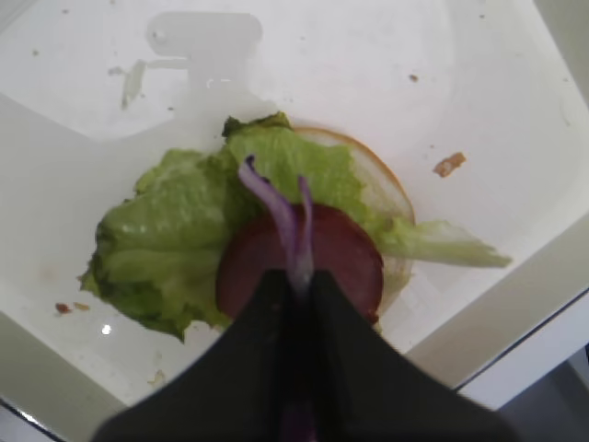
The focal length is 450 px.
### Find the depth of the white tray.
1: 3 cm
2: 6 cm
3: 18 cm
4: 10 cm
3

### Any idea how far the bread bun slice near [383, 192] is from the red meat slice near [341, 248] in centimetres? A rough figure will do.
3 cm

